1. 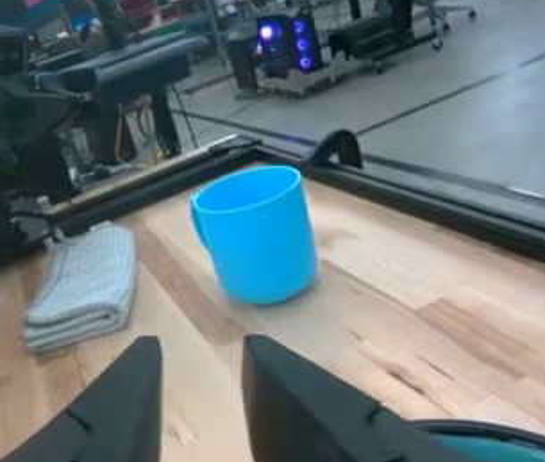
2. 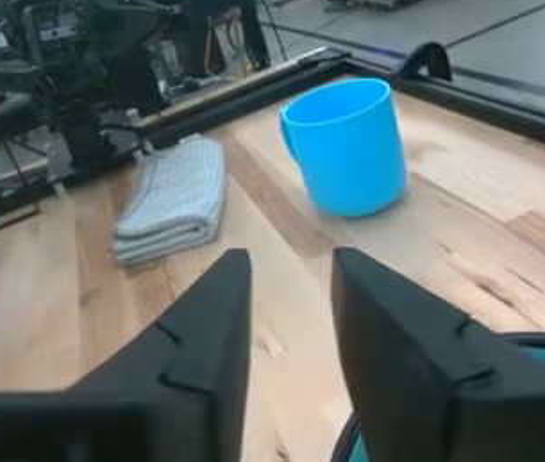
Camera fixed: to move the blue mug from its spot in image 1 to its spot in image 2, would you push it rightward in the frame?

Yes

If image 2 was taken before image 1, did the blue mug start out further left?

No

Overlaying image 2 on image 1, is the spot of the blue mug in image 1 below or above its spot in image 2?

Below

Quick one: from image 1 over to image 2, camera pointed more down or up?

Down

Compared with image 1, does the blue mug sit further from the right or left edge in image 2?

Left

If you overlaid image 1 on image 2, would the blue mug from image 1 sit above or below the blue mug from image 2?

Below

